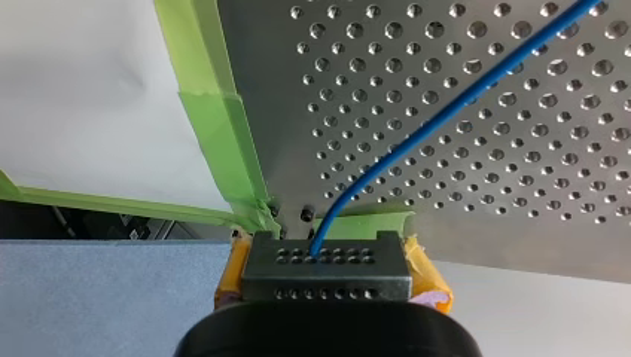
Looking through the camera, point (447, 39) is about twenty-three centimetres away.
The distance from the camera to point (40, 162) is forty-one centimetres.
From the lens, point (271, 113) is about twenty-nine centimetres away.
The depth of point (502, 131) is twenty-six centimetres.
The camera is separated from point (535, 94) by twenty-four centimetres.
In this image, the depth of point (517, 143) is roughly twenty-seven centimetres.
